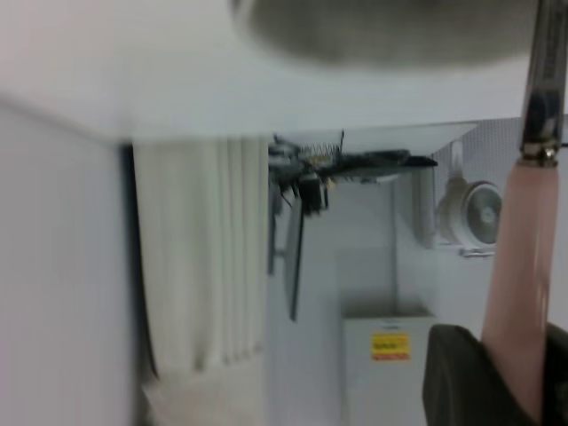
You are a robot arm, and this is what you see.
From this vantage point, how far off is the spot at (82, 31)?

Roughly 0.328 m.

The pink spoon at (518, 283): less than 0.13 m from camera? True or false?

True.

How far does the camera sit from the spot at (93, 168)?

Its depth is about 0.635 m.

How far from the camera would you say the spot at (477, 84) is?

The depth is 0.508 m.

Does the spot at (407, 256) lie farther from the camera than the spot at (533, 148)? True or false?

True.

